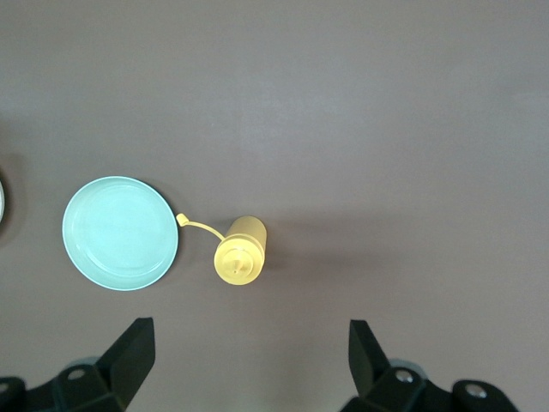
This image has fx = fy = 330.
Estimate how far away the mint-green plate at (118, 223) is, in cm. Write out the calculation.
True size ≈ 19.7 cm
Opposite edges: (63, 233), (177, 233)
Apparent size = 177 - 63 = 114 px
Depth = focal length * true size / apparent size = 330 * 19.7 / 114 = 57.0 cm
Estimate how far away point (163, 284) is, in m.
0.598
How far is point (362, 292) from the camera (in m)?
0.585
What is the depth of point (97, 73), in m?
0.545
